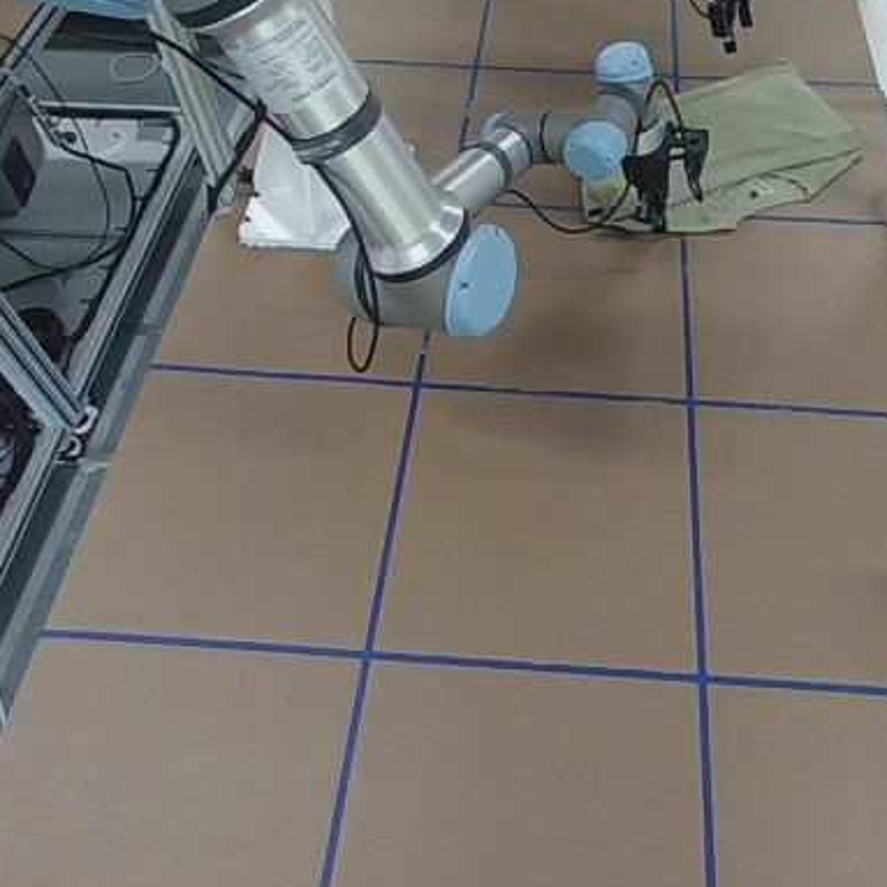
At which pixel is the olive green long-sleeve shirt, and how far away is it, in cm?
(739, 147), 156.5 cm
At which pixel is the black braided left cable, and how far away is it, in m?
(644, 119), 1.181 m
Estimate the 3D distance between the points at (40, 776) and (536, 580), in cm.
59.8
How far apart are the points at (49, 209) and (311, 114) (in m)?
2.227
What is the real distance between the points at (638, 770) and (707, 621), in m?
0.198
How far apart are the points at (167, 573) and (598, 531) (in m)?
0.553
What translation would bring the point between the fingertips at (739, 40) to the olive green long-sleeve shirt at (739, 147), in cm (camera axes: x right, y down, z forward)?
-0.8, 20.8, -3.1
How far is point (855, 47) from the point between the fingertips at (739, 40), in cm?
33.8
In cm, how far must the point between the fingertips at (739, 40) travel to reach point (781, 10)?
35.0
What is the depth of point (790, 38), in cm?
178.6
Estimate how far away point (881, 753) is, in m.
0.962
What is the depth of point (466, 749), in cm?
96.1
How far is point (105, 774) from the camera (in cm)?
94.8
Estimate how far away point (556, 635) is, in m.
1.037
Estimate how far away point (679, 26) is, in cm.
181.3
